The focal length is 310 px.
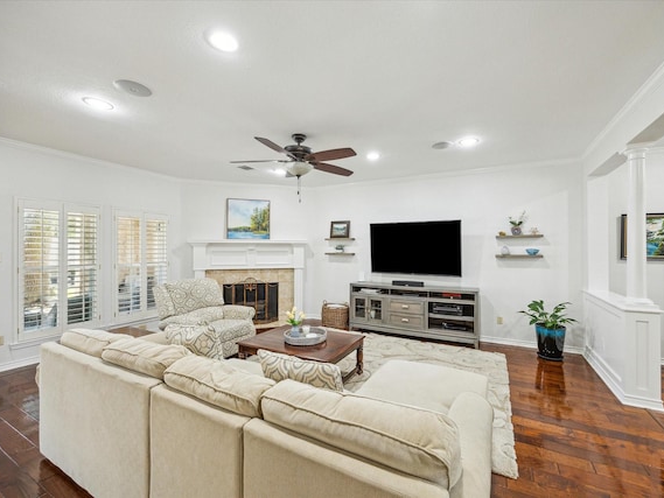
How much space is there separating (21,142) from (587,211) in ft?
23.6

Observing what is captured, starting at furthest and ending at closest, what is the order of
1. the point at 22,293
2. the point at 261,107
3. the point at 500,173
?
1. the point at 500,173
2. the point at 22,293
3. the point at 261,107

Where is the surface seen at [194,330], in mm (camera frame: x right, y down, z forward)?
(-1001, 599, 2289)

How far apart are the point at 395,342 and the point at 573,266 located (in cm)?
275

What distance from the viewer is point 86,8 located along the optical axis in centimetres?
169

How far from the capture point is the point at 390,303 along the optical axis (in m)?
4.99

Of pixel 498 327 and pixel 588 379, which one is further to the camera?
pixel 498 327

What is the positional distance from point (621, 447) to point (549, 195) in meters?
3.29

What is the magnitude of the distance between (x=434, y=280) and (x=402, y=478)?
14.6ft

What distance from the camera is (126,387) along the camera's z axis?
1.64 metres

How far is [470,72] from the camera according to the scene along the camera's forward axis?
2182 millimetres

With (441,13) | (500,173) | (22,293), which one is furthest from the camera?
(500,173)

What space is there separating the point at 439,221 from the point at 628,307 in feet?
8.76

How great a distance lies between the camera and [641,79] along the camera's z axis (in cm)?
222

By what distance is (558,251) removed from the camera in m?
4.27

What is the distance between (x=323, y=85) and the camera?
7.89ft

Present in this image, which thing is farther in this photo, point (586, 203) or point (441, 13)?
point (586, 203)

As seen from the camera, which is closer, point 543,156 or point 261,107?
point 261,107

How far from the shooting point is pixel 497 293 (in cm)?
465

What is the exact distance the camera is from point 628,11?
5.22 ft

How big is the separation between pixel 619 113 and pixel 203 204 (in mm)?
5887

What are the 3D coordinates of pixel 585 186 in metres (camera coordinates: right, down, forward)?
(3.45, -0.85, 4.02)

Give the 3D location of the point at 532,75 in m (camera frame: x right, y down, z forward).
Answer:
(1.48, -1.27, 2.19)
